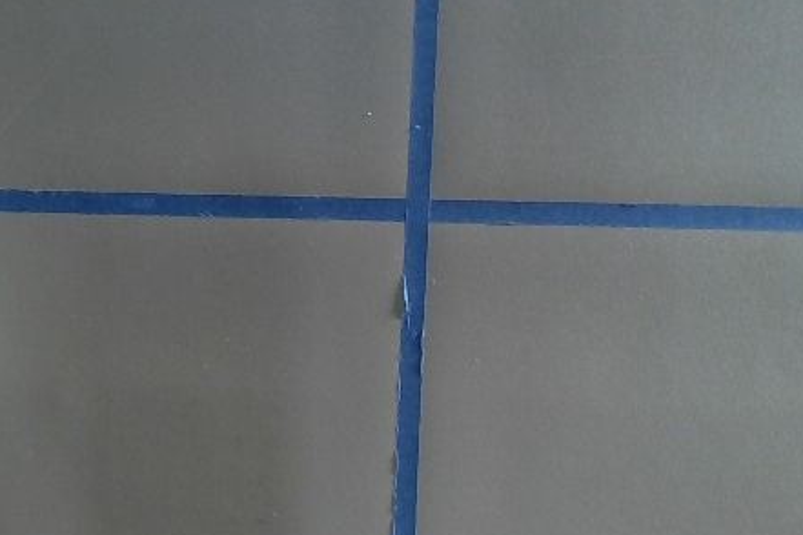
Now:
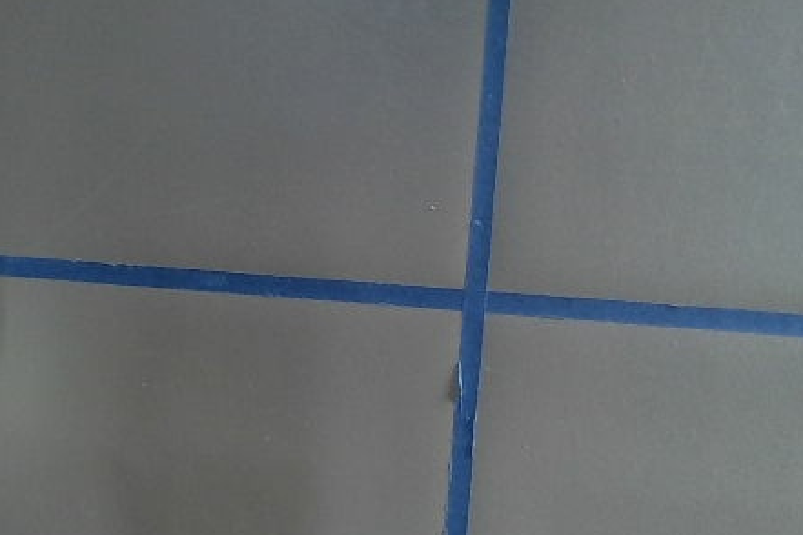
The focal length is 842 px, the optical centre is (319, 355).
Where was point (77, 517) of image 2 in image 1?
[12, 458]
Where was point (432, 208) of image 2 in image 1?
[369, 113]
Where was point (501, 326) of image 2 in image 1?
[446, 236]
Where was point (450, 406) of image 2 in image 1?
[396, 322]
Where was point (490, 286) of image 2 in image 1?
[433, 194]
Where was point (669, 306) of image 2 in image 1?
[622, 206]
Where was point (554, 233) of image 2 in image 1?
[499, 134]
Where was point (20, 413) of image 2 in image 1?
out of view
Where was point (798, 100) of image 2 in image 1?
out of view
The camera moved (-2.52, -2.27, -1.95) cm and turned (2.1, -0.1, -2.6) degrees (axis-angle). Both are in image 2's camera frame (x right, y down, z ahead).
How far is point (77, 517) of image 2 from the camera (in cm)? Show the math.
Match in image 1: (12, 458)
Lens distortion: small
Without the rotation = (12, 458) rotated by (-2.1, 0.1, 2.6) degrees = (7, 475)
Disparity in x = 7 - 77 = -70 px
Pixels from centre = 7 - 319 = -312 px
Depth = (focal length * move right - pixels from centre * move ahead) / disparity = (842 * (-2.52) - (-312) * (-1.95)) / (-70) = (-2121.84 - 608.4) / (-70) = -2730.24 / (-70) = 39.0 cm
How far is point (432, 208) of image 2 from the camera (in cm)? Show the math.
Match in image 1: (369, 113)
Lens distortion: small
Without the rotation = (369, 113) rotated by (-2.1, 0.1, 2.6) degrees = (380, 149)
Disparity in y = 149 - 208 = -59 px
Pixels from centre = 149 - 355 = -206 px
Depth = (focal length * move down - pixels from centre * move ahead) / disparity = (842 * (-2.27) - (-206) * (-1.95)) / (-59) = (-1911.34 - 401.7) / (-59) = -2313.04 / (-59) = 39.2 cm
